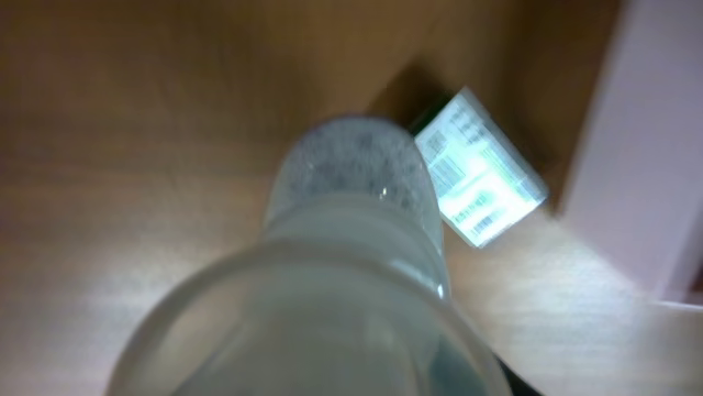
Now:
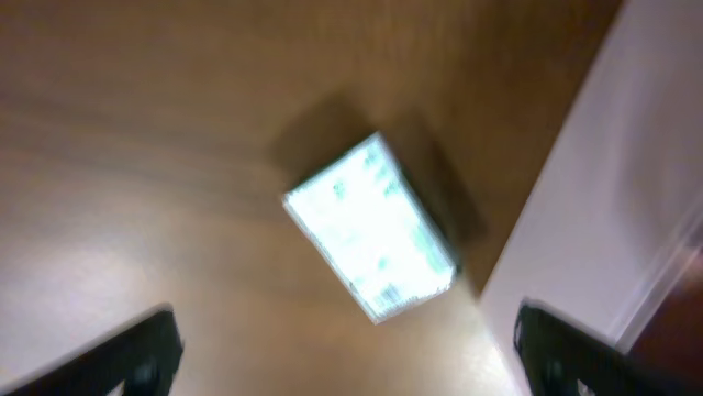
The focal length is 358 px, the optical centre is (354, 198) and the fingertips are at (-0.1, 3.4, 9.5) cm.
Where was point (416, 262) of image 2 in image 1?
[508, 192]
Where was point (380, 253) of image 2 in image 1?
[475, 190]
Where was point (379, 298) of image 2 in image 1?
[476, 228]
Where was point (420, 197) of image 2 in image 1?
[507, 136]
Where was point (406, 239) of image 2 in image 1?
[497, 175]
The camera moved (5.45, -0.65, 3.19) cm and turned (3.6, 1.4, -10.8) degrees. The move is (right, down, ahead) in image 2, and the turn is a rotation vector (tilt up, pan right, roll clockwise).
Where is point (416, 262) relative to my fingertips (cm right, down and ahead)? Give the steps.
In image 1: (508, 192)
Lens distortion: small
Without the rotation = (508, 192) rotated by (-3.6, -1.4, 10.8) degrees = (495, 242)
Disparity in x = 495 - 416 = 79 px
Pixels from centre = 495 - 354 = 141 px
Depth = (focal length × move right - pixels from centre × move ahead) / disparity = (358 × 5.45 - 141 × 3.19) / 79 = (1951.1 - 449.79) / 79 = 1501.31 / 79 = 19.0 cm
Right of the camera = (x - centre x) × depth / focal length = (416 - 354) × 19.0 / 358 = 3.3 cm
Down from the camera = (y - centre y) × depth / focal length = (262 - 198) × 19.0 / 358 = 3.4 cm
Offset = (right, down, depth) - fingertips = (3.3, 3.4, 19.0) - (-0.1, 3.4, 9.5) = (3.4, 0.0, 9.5) cm
Between the fingers? no
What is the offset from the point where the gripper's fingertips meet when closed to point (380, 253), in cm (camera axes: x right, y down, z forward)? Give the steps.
In image 1: (475, 190)
Lens distortion: small
Without the rotation = (475, 190) rotated by (-3.6, -1.4, 10.8) degrees = (463, 234)
Disparity in x = 463 - 380 = 83 px
Pixels from centre = 463 - 354 = 109 px
Depth = (focal length × move right - pixels from centre × move ahead) / disparity = (358 × 5.45 - 109 × 3.19) / 83 = (1951.1 - 347.71) / 83 = 1603.39 / 83 = 19.3 cm
Right of the camera = (x - centre x) × depth / focal length = (380 - 354) × 19.3 / 358 = 1.4 cm
Down from the camera = (y - centre y) × depth / focal length = (253 - 198) × 19.3 / 358 = 3.0 cm
Offset = (right, down, depth) - fingertips = (1.4, 3.0, 19.3) - (-0.1, 3.4, 9.5) = (1.5, -0.4, 9.8) cm
Between the fingers? no
